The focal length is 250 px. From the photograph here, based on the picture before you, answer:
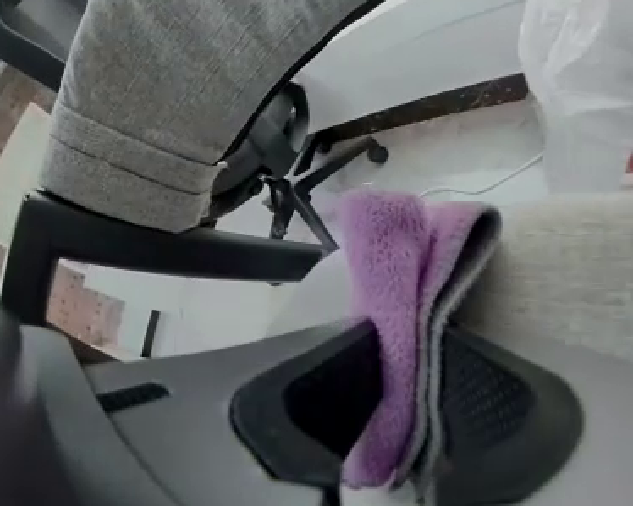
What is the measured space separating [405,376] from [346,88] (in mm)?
856

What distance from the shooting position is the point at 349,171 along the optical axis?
961 millimetres

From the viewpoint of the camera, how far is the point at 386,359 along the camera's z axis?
101 mm

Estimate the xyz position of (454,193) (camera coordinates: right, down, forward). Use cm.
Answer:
(37.1, -15.5, 61.1)

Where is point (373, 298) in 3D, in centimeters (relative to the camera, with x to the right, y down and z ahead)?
(2.1, 1.8, 10.0)

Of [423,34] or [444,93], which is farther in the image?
[444,93]

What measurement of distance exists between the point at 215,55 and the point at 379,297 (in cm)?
15.4

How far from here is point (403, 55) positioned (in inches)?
20.15

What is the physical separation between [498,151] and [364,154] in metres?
0.509

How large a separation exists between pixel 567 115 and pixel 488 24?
1.318ft

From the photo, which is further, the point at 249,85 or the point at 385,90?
the point at 385,90

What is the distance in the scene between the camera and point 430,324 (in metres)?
0.096

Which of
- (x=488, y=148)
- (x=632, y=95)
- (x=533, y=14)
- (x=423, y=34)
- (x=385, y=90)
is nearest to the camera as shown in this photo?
(x=632, y=95)

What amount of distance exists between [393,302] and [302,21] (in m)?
0.146

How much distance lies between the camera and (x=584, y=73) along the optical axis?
0.341 ft

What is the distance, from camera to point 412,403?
0.328ft

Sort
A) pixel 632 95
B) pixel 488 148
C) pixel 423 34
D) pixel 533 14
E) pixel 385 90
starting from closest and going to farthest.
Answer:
pixel 632 95 < pixel 533 14 < pixel 423 34 < pixel 488 148 < pixel 385 90

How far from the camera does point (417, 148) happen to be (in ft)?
2.413

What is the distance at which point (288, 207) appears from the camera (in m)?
0.879

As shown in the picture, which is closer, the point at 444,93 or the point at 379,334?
the point at 379,334

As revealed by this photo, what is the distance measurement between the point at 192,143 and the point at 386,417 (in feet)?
0.605

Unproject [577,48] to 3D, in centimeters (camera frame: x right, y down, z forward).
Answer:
(21.6, -17.4, 9.4)

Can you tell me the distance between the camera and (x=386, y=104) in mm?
715
